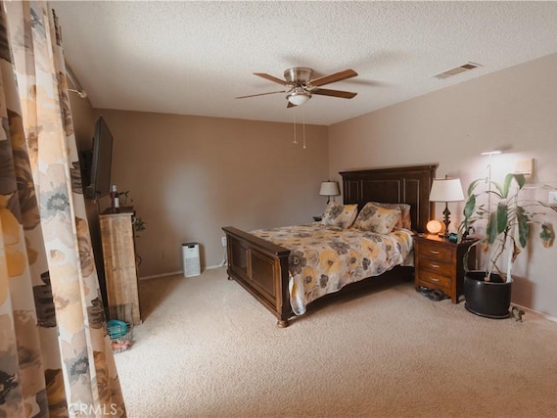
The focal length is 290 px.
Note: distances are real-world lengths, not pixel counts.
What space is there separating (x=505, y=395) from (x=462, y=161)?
2.51m

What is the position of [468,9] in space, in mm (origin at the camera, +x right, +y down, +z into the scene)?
(1262, -1328, 1920)

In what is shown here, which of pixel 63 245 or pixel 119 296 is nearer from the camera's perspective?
pixel 63 245

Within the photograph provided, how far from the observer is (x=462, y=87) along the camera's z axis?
11.1 ft

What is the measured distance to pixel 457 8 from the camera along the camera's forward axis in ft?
6.27

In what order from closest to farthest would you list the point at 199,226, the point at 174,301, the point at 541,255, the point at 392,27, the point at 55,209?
the point at 55,209 < the point at 392,27 < the point at 541,255 < the point at 174,301 < the point at 199,226

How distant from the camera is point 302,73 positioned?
2773mm

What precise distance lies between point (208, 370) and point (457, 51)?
11.1 feet

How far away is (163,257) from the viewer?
14.9 feet

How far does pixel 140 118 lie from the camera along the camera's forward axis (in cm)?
426

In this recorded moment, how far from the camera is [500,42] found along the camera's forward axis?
7.89 ft

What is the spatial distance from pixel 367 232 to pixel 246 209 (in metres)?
2.17

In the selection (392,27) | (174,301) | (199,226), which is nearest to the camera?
(392,27)

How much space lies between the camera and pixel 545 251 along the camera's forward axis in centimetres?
280

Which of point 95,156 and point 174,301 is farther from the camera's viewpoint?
point 174,301

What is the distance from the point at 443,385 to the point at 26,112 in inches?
108

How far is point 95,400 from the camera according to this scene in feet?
4.13

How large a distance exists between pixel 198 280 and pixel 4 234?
145 inches

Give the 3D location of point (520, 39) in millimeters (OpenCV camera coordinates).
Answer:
(1980, -1387, 2365)

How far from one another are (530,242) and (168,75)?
13.2 feet

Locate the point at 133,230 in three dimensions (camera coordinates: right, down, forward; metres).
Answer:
(-1.54, 0.23, 3.08)

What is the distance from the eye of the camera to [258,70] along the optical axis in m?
2.85

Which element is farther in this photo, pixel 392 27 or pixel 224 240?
pixel 224 240
